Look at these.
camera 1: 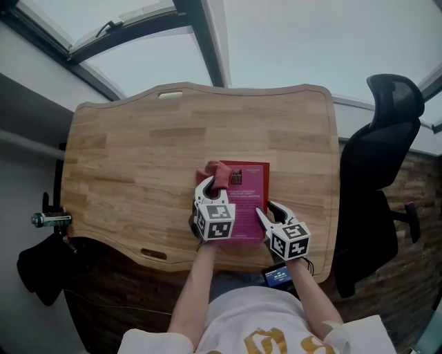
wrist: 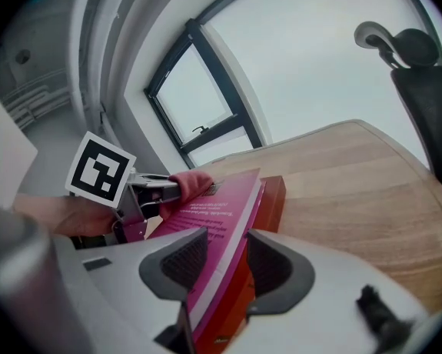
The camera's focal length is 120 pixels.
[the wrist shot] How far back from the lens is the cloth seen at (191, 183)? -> 205 millimeters
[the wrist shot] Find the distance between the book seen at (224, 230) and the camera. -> 112 millimeters
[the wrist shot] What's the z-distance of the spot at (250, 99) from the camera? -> 743 millimeters
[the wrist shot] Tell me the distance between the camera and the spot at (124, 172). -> 109 millimeters
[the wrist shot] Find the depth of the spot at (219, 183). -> 208 millimeters
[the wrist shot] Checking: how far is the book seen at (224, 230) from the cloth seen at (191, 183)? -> 117 millimeters
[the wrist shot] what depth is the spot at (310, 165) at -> 221 millimeters
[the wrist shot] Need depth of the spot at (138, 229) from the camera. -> 143 millimeters
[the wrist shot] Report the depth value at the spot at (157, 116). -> 1168 millimeters
